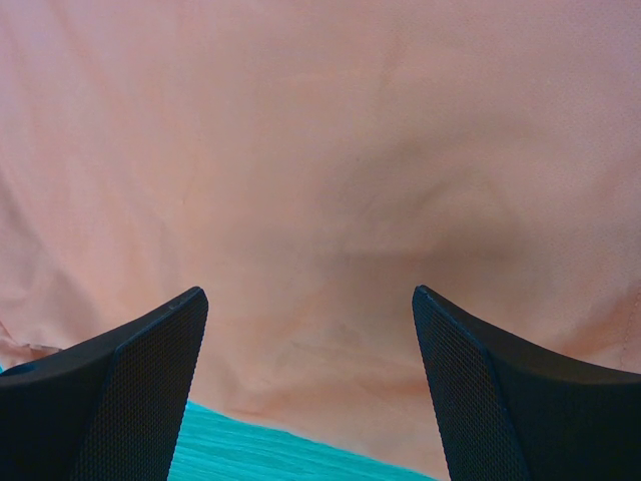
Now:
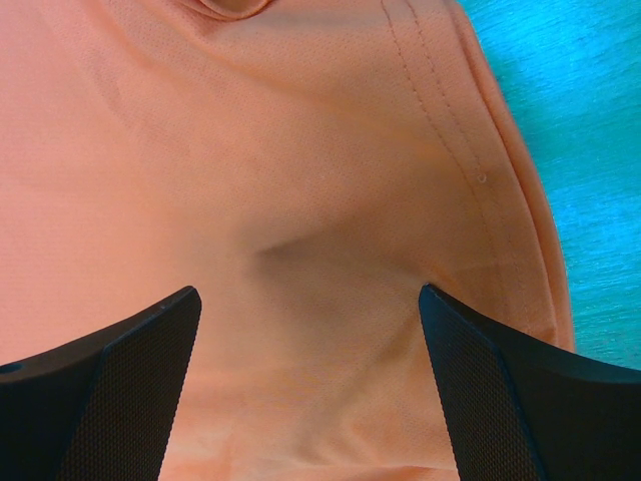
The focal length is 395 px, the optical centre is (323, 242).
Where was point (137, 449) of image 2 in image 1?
on the gripper
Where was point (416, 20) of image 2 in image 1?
out of view
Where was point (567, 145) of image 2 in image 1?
out of view
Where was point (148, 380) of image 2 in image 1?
on the gripper
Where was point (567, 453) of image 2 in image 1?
on the gripper
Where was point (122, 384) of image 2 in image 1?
on the gripper
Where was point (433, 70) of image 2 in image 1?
out of view
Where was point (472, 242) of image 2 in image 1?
out of view
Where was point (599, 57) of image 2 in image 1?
out of view
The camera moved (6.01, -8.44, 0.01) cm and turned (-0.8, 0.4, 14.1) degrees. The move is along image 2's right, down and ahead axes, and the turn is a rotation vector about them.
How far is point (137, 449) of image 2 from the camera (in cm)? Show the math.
Same point in image 1: it moves with the camera, so can't triangulate
Depth: about 10.0 cm
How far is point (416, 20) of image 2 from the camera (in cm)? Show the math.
Same point in image 1: out of view, so can't triangulate
Depth: about 11.7 cm
